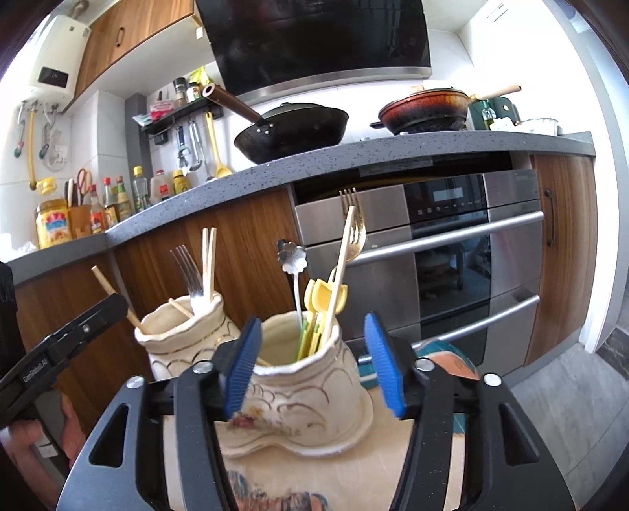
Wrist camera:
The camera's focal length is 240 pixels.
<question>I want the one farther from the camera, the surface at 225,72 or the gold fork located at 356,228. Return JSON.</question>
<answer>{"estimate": "surface at 225,72"}</answer>
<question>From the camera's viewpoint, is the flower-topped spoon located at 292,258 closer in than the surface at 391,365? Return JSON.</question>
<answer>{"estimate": false}</answer>
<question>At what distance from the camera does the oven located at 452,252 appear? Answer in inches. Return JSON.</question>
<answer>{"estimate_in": 17.1}</answer>
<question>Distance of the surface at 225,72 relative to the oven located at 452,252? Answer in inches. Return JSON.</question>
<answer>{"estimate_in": 39.8}</answer>
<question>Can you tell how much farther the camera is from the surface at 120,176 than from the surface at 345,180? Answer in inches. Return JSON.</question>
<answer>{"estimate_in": 8.4}</answer>
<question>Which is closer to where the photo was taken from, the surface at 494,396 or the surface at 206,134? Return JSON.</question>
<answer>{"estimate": "surface at 494,396"}</answer>
